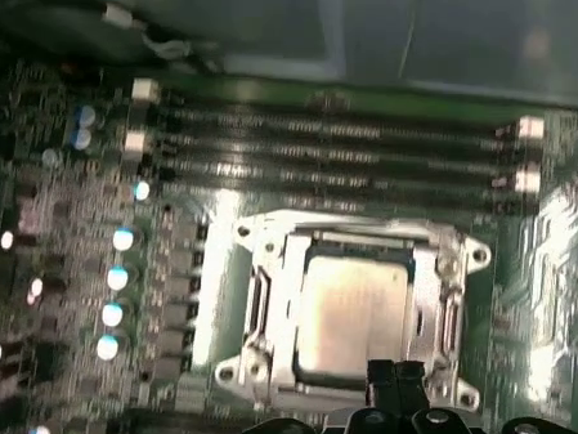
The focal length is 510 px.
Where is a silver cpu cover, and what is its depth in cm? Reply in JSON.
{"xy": [349, 291], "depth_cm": 19.4}
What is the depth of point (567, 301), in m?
0.202
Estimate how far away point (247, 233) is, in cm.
20.4
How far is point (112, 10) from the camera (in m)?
0.165
